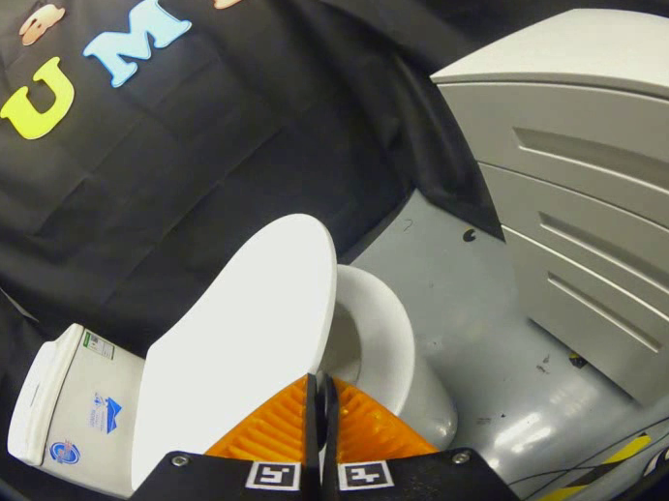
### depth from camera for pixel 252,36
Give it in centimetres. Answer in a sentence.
Relative to the camera, pixel 252,36 sits at a depth of 87.6 centimetres.

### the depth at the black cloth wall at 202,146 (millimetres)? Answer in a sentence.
The estimated depth of the black cloth wall at 202,146 from the camera is 959 millimetres.

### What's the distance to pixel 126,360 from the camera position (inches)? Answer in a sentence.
Along the camera's viewing axis, pixel 126,360 is 18.2 inches out.

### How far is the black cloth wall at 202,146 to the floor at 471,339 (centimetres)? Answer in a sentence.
The distance of the black cloth wall at 202,146 from the floor at 471,339 is about 103.4 centimetres.

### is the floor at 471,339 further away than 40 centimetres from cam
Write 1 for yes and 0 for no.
1

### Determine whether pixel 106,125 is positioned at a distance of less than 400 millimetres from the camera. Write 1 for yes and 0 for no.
0

